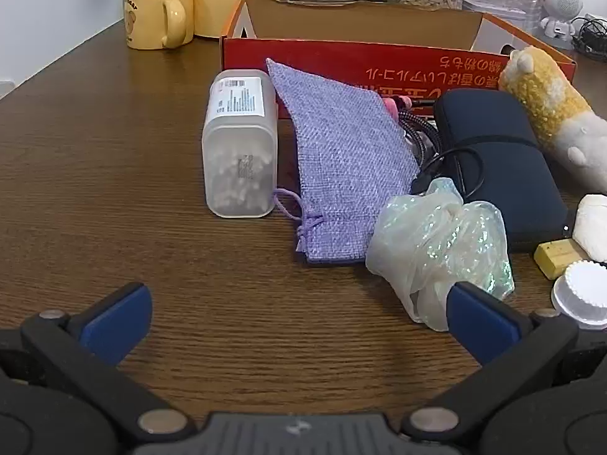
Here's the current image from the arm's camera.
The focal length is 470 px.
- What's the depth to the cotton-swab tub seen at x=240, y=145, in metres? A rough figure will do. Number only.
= 0.25
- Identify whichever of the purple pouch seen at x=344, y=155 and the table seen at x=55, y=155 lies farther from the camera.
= table
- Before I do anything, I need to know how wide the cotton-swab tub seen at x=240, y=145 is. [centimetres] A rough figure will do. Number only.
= 4
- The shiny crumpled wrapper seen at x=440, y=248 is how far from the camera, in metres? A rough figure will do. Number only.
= 0.18
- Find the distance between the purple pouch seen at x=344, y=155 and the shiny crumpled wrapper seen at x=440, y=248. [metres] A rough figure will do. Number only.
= 0.09
